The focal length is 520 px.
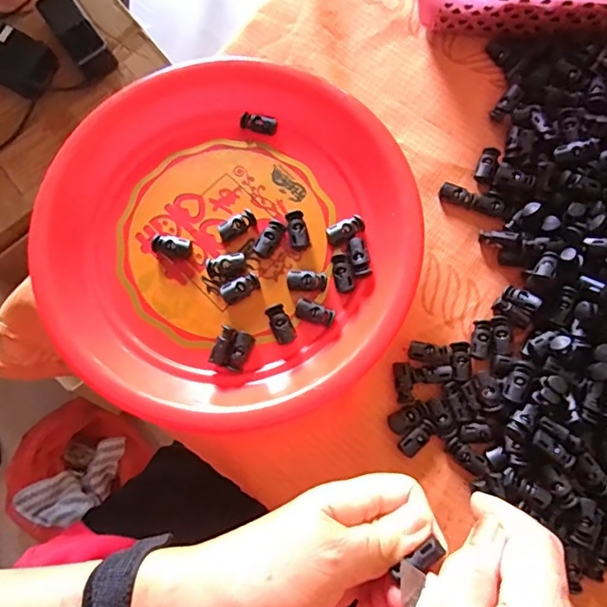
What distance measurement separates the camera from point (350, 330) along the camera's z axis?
354 millimetres

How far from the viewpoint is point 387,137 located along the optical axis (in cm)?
36.6

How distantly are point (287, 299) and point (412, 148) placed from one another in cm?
15.7

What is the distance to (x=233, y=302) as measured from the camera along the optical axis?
1.176 feet

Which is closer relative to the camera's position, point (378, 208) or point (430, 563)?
point (430, 563)

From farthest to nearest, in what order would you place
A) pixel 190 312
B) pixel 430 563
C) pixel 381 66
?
pixel 381 66 → pixel 190 312 → pixel 430 563

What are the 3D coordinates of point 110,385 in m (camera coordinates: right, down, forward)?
(-0.122, 0.052, 0.331)

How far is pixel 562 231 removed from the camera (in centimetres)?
36.2

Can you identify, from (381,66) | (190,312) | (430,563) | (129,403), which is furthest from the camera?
(381,66)

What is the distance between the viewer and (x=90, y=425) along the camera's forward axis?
0.823 meters

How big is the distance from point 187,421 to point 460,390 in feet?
0.595

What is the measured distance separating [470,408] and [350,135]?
0.676ft

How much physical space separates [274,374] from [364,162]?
0.162 m

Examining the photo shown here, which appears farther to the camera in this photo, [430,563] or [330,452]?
[330,452]

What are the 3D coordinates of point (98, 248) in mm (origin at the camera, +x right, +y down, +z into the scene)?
(-148, -40, 376)

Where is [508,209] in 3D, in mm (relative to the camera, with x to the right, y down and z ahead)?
(149, -69, 383)

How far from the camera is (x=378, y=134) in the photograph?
1.204 ft

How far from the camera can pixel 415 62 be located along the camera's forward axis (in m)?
0.427

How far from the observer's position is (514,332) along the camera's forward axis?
1.202ft

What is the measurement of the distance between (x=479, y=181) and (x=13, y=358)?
0.390 metres

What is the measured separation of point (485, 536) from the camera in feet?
0.815

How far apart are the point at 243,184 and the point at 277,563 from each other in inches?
10.00

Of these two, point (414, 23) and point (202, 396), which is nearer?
point (202, 396)
